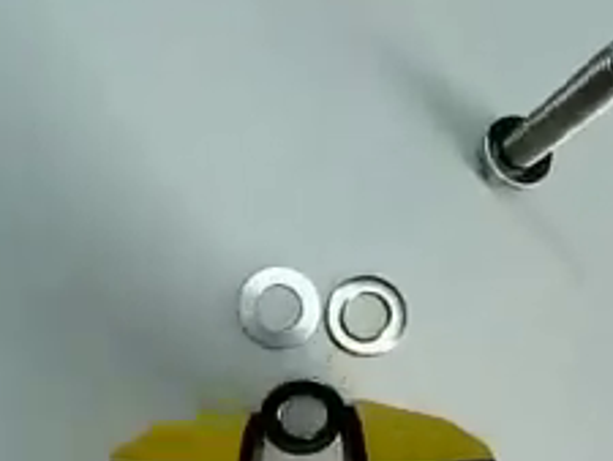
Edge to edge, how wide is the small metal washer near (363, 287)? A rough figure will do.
2 cm
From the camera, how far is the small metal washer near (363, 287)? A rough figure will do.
13 cm
